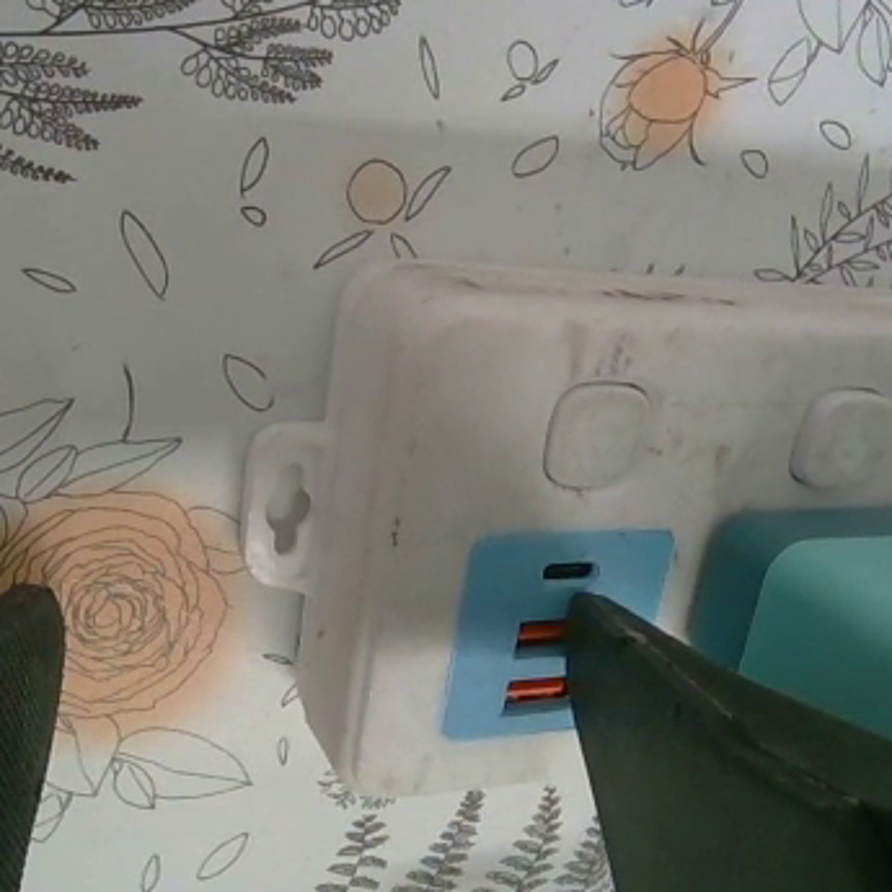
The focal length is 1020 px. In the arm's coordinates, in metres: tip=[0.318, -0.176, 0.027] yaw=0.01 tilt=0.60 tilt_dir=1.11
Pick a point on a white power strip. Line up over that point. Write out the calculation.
White power strip: pixel (601, 414)
Going straight down, the gripper lands at: (304, 603)
Error right in the image ~ 0.037 m
Error up in the image ~ 0.031 m
Image right, in the arm's axes = (cos(yaw), sin(yaw)) = (cos(0.01), sin(0.01)) = (1.000, 0.010)
Image up, in the arm's axes = (-sin(yaw), cos(yaw)) = (-0.010, 1.000)
Move = error right * image right + error up * image up = 0.037 * (1.000, 0.010) + 0.031 * (-0.010, 1.000) = (0.037, 0.031) m
Target = tip + move = (0.318, -0.176) + (0.037, 0.031) = (0.355, -0.145) m
Distance to move = sqrt(0.037**2 + 0.031**2) = 0.048 m
Lined up already (within 0.02 m)? 0.048 >= 0.02, so no
